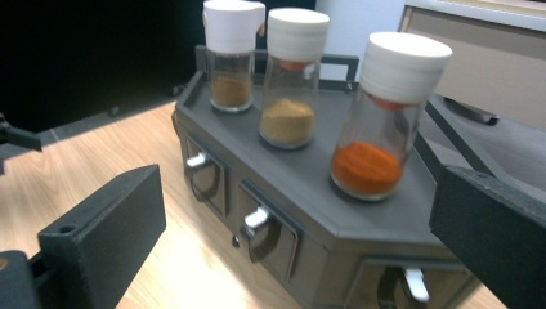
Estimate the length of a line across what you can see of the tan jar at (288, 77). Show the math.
Real size: about 5.7 cm
Edge pixels: (265, 75), (319, 82)
Size in the image = sqrt((319 - 265)^2 + (82 - 75)^2) = 54 px
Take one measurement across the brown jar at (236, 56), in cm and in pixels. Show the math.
Real size: about 5.9 cm
Edge pixels: (206, 56), (254, 56)
Size in the image = 254 - 206 = 48 px
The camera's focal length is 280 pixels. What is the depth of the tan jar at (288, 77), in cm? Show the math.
Depth = focal length * real size / size in the image = 280 * 5.7 / 54 = 29.6 cm
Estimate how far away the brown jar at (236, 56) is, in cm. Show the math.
Depth = focal length * real size / size in the image = 280 * 5.9 / 48 = 34.4 cm
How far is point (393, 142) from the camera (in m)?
0.228
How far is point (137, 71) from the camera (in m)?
1.583
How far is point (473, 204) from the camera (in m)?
0.077
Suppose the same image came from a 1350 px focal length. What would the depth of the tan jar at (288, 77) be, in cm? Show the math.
Depth = focal length * real size / size in the image = 1350 * 5.7 / 54 = 142.5 cm
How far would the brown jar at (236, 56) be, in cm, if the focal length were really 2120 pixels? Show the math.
Depth = focal length * real size / size in the image = 2120 * 5.9 / 48 = 260.6 cm
